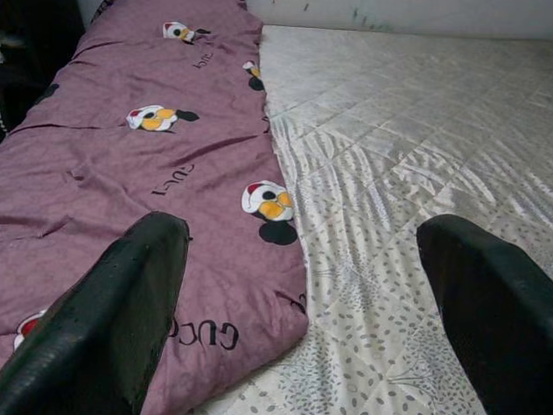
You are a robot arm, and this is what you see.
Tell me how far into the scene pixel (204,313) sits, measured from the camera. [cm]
Pixel (204,313) sits about 36 cm away.
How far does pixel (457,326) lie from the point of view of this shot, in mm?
Roughly 84 mm from the viewpoint.
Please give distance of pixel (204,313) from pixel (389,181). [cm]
~44 cm
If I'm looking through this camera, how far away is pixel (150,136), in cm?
That's 66 cm.
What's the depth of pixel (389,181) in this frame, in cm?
I'd estimate 65 cm.
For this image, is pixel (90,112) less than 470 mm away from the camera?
no
